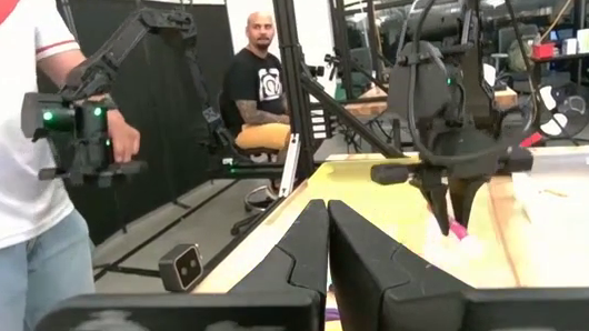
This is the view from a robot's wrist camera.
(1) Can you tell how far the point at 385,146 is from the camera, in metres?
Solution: 0.737 m
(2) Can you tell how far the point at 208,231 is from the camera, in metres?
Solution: 2.422 m
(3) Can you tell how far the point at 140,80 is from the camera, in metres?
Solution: 2.659 m
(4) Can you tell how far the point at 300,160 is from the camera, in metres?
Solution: 0.820 m
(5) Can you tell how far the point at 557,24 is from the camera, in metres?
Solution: 3.498 m
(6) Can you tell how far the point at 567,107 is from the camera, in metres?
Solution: 3.062 m
